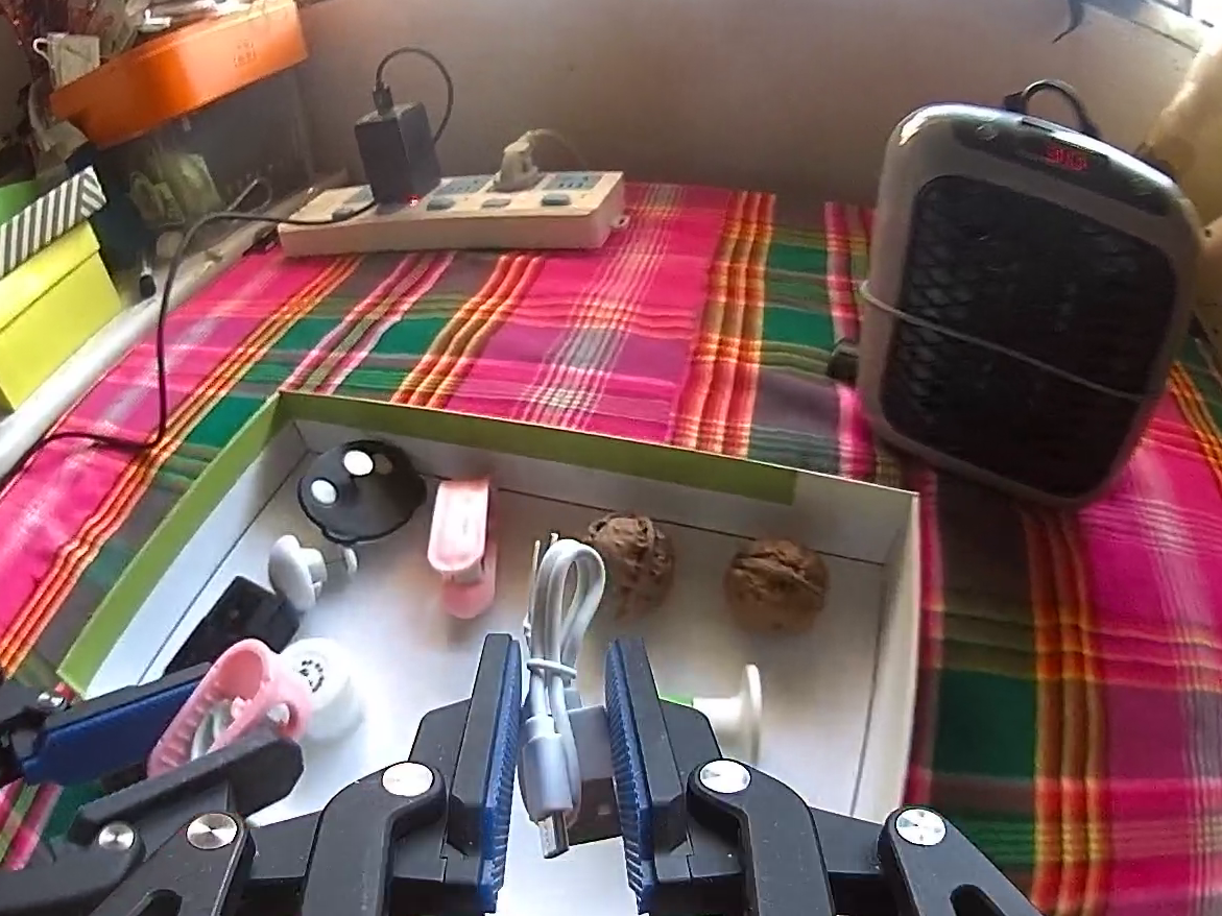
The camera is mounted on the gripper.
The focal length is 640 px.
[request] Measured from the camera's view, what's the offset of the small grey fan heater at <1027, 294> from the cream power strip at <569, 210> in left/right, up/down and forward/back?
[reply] Right by 13.3 cm, down by 10.7 cm and back by 20.5 cm
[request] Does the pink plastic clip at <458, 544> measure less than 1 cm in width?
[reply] No
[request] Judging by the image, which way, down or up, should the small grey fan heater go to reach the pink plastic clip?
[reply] Down
